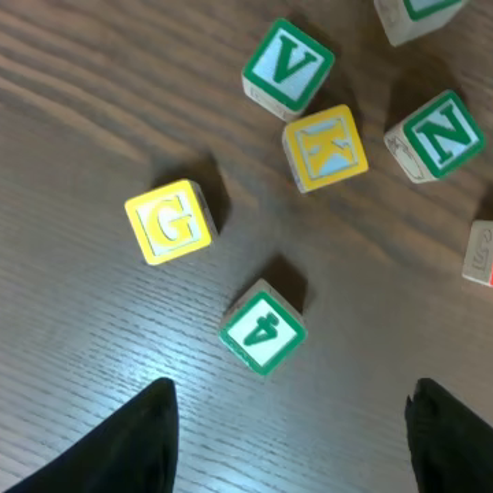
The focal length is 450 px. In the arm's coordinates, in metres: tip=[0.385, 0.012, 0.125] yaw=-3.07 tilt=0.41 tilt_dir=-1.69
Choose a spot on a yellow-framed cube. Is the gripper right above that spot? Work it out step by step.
Yellow-framed cube: at (169, 212)
Where the gripper would land: (268, 309)
Offset right in the image ≈ -0.042 m
Offset up in the image ≈ 0.042 m
Image right, in the arm's axes = (cos(yaw), sin(yaw)) = (cos(-3.07), sin(-3.07)) = (-0.997, -0.072)
Image up, in the arm's axes = (-sin(yaw), cos(yaw)) = (0.072, -0.997)
Move = offset right × image right + offset up × image up = -0.042 × (-0.997, -0.072) + 0.042 × (0.072, -0.997) = (0.045, -0.039) m
Target = tip + move = (0.385, 0.012) + (0.045, -0.039) = (0.430, -0.027) m
Distance to move = √(0.045² + (-0.039)²) = 0.060 m
Lined up (within 0.02 m)? 0.060 ≥ 0.02, so no
